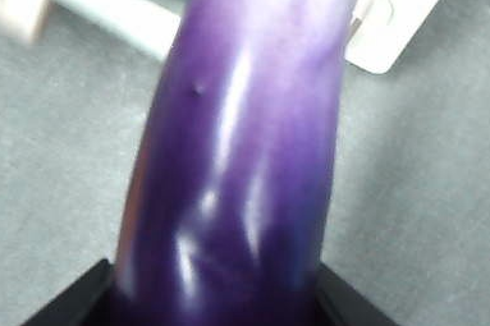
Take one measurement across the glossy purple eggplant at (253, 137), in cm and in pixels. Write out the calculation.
True size ≈ 3.0 cm
Edges: (146, 123), (334, 148)
Size in pixels = √((334 - 146)² + (148 - 123)²) = 190 px
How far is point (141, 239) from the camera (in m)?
0.086
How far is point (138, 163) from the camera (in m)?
0.092
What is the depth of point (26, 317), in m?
0.319
